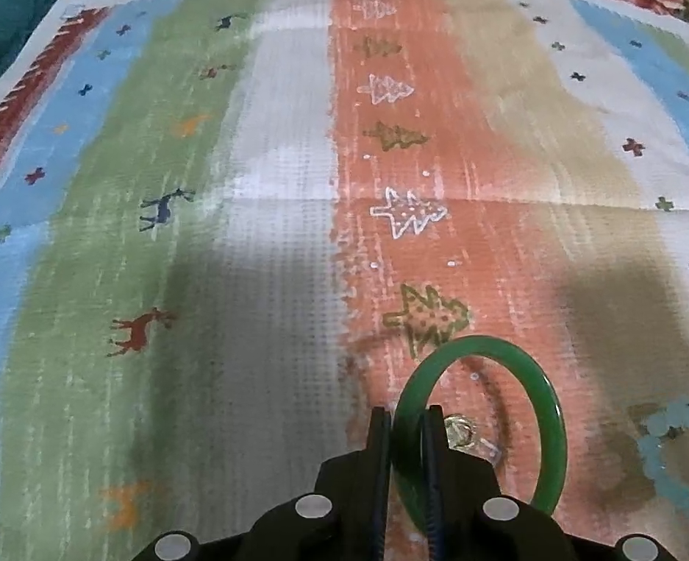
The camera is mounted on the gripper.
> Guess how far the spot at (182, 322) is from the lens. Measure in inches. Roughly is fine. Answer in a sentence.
Relative to the camera, the spot at (182, 322) sits at a depth of 8 in.
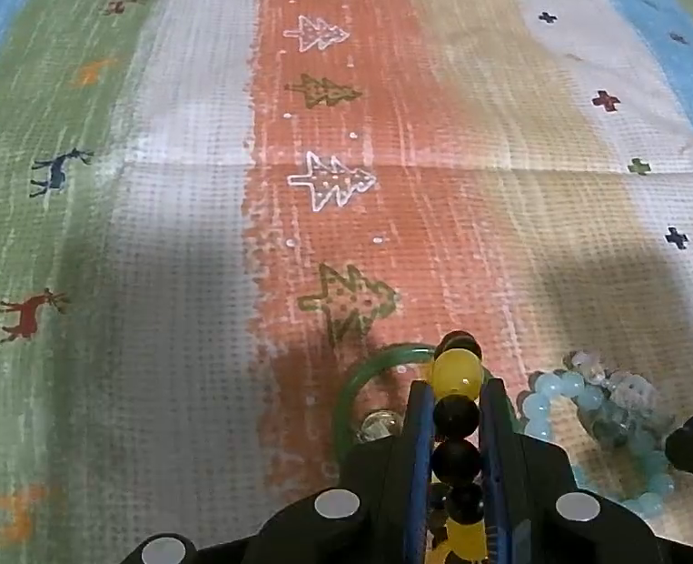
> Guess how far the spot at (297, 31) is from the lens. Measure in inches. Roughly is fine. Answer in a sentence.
Relative to the camera, the spot at (297, 31) sits at a depth of 13 in.
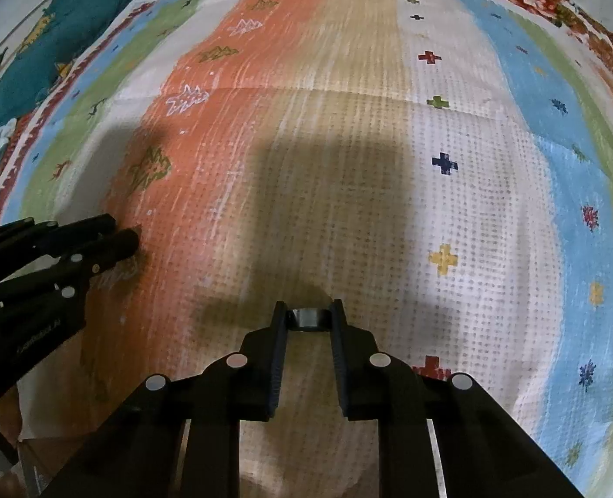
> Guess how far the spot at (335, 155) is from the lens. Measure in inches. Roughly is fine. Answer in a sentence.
Relative to the camera, the spot at (335, 155) sits at a depth of 6 in.
